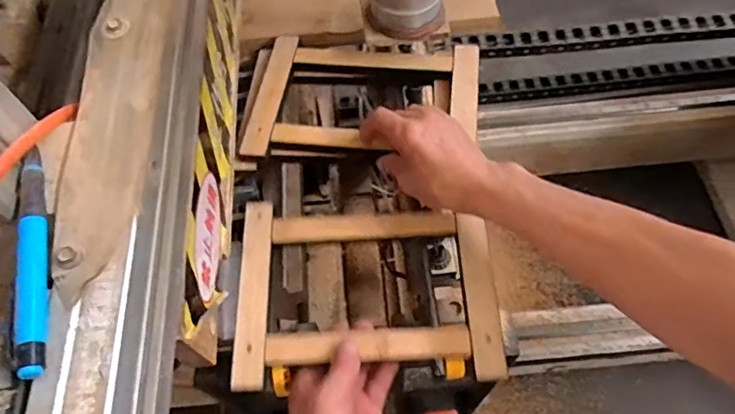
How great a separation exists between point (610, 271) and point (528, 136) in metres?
1.233

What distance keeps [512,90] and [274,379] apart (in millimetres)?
1517

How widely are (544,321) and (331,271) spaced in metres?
0.520

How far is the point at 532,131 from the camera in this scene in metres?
1.551

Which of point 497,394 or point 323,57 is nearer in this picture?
point 323,57

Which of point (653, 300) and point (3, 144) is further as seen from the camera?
point (653, 300)

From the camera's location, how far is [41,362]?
0.235m

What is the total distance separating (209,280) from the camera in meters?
0.401

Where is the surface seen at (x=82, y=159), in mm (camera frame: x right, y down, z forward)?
(-154, -26, 290)

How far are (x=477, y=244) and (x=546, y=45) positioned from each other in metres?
1.240

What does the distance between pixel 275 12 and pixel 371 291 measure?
96.5 centimetres

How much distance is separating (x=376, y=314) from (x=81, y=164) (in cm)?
124.9

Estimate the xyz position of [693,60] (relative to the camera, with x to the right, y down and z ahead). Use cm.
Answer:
(110.0, -49.4, 181.7)

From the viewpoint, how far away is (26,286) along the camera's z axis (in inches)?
9.75

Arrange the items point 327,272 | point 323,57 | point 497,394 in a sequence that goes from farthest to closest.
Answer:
point 497,394, point 327,272, point 323,57

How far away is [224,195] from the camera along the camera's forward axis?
46.4 cm

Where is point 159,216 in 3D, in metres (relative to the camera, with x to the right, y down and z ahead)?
(-0.125, 0.005, 0.324)

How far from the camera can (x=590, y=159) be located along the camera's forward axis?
5.339ft

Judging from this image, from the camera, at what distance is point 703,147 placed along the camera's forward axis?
1568mm

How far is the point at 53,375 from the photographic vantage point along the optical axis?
237 millimetres

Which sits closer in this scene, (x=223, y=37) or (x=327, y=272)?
(x=223, y=37)

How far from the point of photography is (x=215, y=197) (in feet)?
1.425

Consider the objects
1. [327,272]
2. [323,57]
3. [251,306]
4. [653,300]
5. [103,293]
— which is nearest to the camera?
[103,293]
